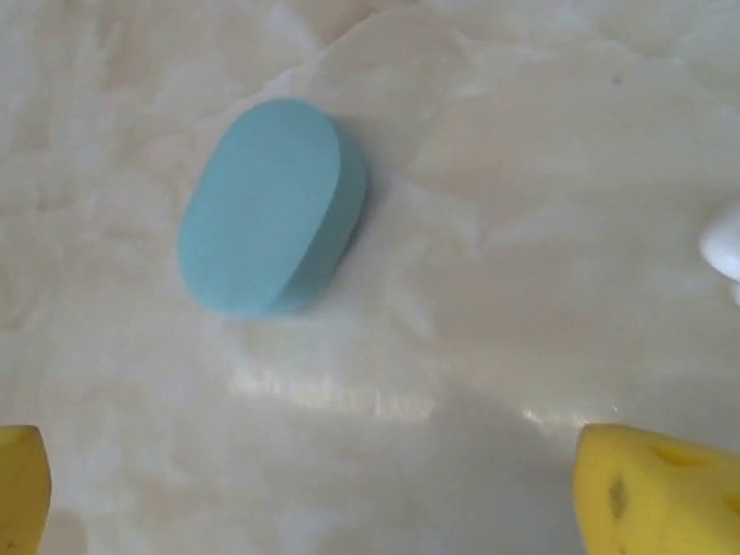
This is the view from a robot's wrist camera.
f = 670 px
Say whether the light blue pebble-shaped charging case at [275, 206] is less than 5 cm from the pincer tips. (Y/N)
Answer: N
